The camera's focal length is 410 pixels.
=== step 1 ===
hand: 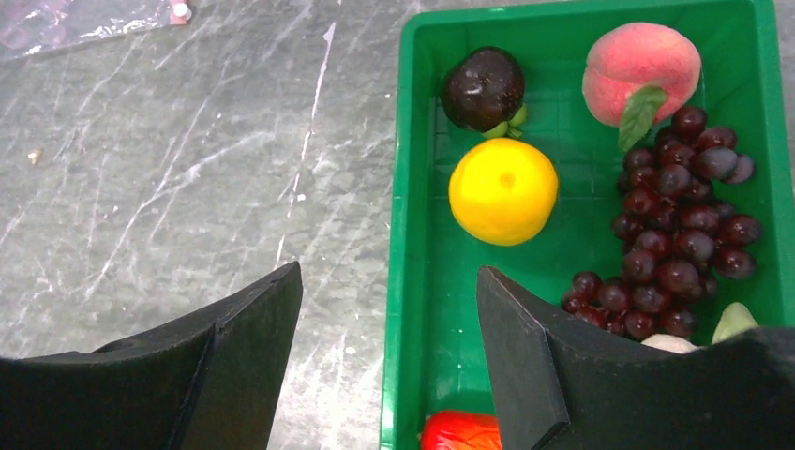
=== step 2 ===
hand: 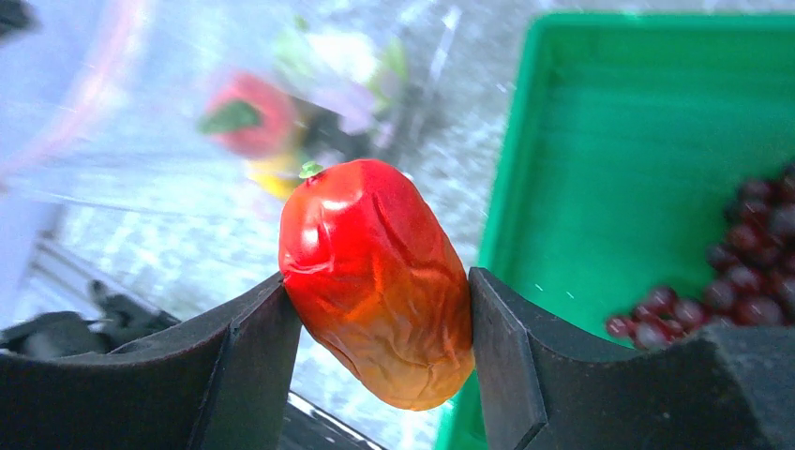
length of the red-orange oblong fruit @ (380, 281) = 8.5 cm
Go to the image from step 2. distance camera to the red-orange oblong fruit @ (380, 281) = 11.0 cm
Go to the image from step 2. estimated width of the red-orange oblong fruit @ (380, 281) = 5.0 cm
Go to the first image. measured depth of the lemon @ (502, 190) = 26.6 cm
